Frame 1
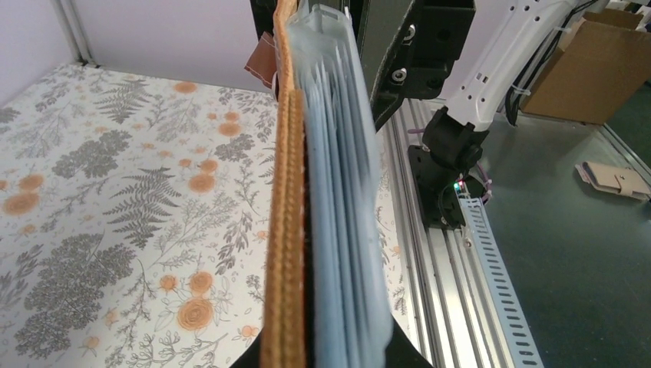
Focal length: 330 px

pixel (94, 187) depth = 49.5cm.
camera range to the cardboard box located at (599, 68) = 74.9cm.
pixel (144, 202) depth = 49.0cm.
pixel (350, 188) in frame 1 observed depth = 7.0cm.
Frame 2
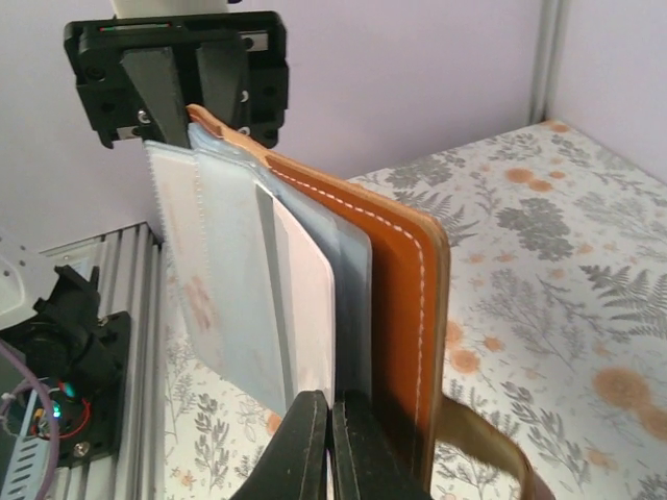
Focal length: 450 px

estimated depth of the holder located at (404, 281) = 7.9cm.
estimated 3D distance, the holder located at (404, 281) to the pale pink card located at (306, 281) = 2.3cm.
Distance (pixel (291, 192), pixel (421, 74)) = 70.2cm.
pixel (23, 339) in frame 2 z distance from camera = 41.3cm.
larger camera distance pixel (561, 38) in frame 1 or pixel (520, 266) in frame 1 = Pixel (561, 38) in frame 1.
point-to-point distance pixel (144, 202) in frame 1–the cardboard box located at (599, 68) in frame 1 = 97.2cm.
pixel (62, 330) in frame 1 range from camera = 35.8cm.
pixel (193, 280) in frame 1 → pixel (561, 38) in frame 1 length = 87.8cm.
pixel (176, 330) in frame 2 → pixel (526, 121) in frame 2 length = 70.8cm.
